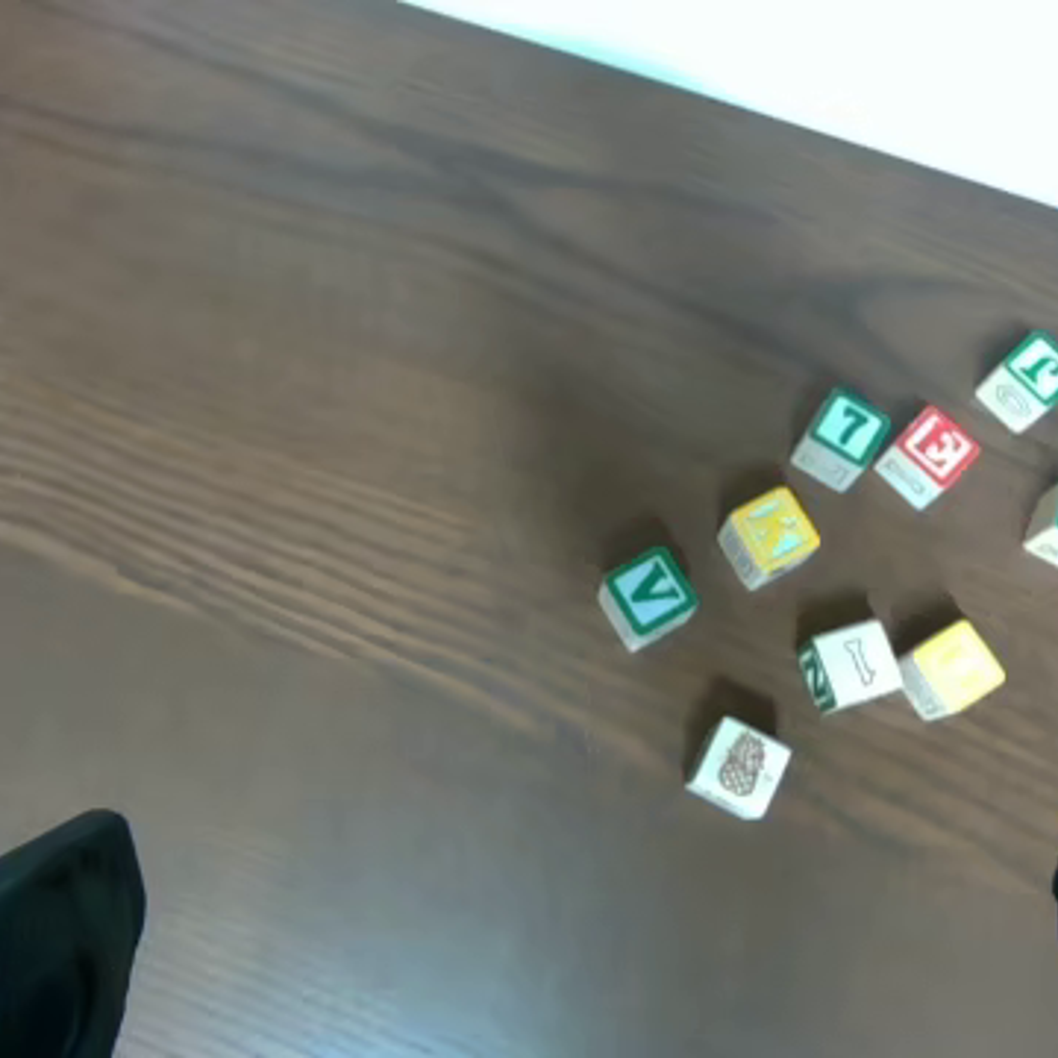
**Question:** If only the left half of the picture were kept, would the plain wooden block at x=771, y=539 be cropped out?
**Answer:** Yes.

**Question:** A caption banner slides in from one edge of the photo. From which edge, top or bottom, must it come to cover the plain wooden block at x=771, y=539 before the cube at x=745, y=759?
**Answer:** Top.

